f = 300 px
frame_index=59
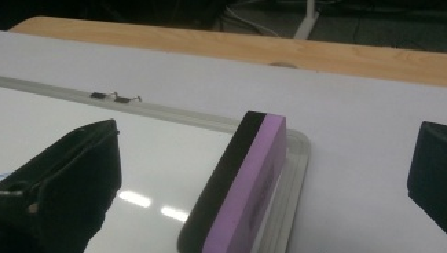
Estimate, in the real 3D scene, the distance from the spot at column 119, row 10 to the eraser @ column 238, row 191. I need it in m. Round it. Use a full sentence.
Taking depth into account, the spot at column 119, row 10 and the eraser @ column 238, row 191 are 1.63 m apart.
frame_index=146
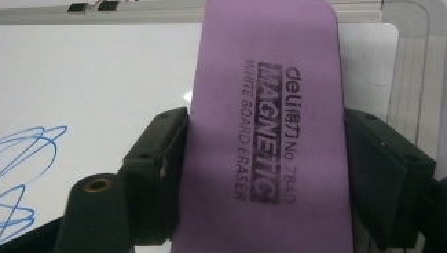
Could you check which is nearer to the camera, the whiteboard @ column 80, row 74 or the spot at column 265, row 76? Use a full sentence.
In the comparison between the whiteboard @ column 80, row 74 and the spot at column 265, row 76, the closer to the camera is the spot at column 265, row 76.
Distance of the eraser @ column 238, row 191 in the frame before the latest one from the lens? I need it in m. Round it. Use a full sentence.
The camera is separated from the eraser @ column 238, row 191 in the frame before the latest one by 0.17 m.
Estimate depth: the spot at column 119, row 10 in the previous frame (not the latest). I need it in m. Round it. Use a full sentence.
The depth of the spot at column 119, row 10 in the previous frame (not the latest) is 1.56 m.
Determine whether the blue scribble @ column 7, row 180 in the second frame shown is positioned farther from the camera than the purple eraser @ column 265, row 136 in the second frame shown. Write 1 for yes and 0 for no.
1
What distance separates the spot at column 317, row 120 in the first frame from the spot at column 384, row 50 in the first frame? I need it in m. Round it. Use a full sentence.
As the crow flies, the spot at column 317, row 120 in the first frame to the spot at column 384, row 50 in the first frame is 0.18 m.
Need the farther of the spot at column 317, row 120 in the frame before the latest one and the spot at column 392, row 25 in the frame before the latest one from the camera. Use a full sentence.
Comparing the spot at column 317, row 120 in the frame before the latest one with the spot at column 392, row 25 in the frame before the latest one, the object at greater depth is the spot at column 392, row 25 in the frame before the latest one.
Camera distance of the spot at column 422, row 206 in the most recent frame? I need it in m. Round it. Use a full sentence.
The spot at column 422, row 206 in the most recent frame lies at roughly 0.06 m from the camera.
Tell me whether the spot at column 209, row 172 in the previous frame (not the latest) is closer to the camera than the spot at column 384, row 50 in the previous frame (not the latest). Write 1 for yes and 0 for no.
1
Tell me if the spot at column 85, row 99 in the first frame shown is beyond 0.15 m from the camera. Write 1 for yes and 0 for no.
1
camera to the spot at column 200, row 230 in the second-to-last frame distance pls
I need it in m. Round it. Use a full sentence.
Looking through the camera, the spot at column 200, row 230 in the second-to-last frame is about 0.16 m away.
